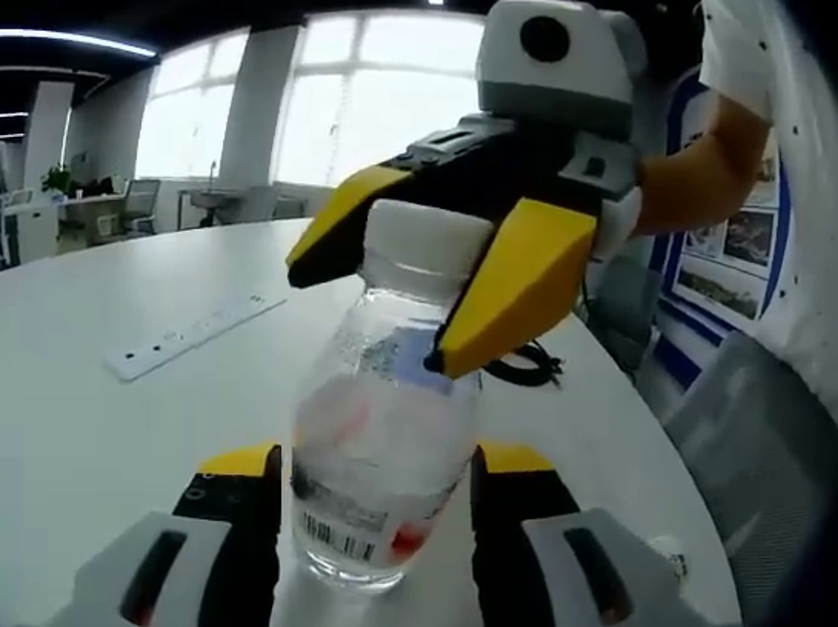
> Tell me how far into the scene the bottle sits, measured from the camera. (in m) No need to be exact.
0.07 meters
> From the image, estimate how long the white cap at (431, 238) really is. (in m) No need to be exact.
0.03 meters
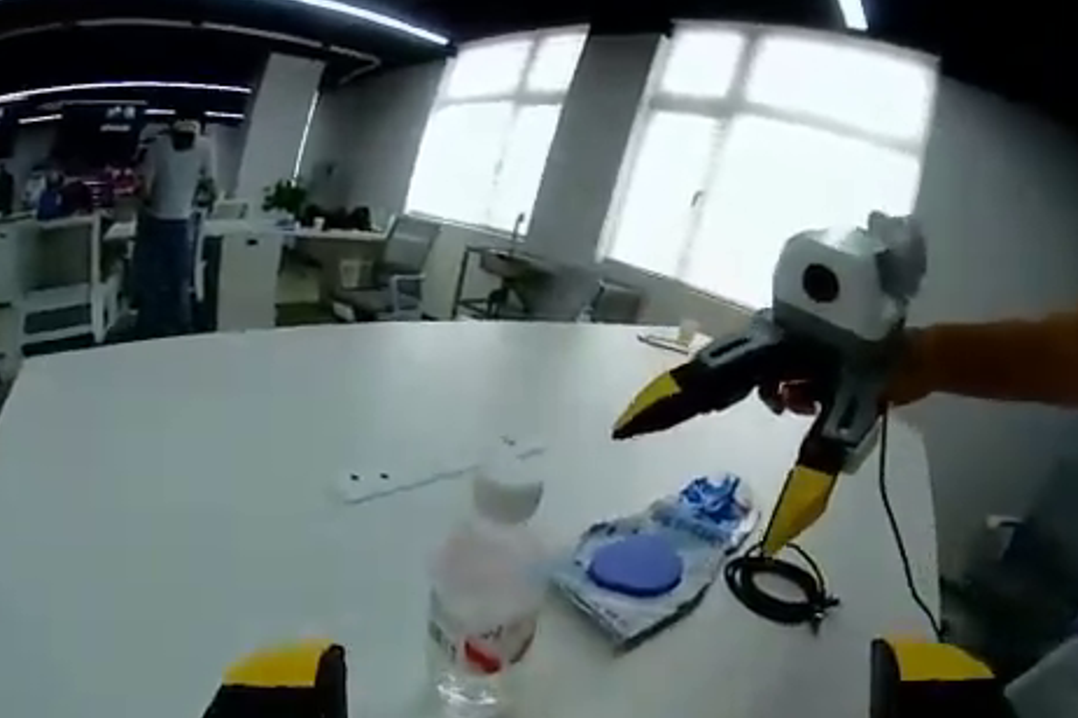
> Tell me how far into the scene the white cap at (509, 483) sits, measured from the camera. (in m) No need to be exact.
0.21 meters
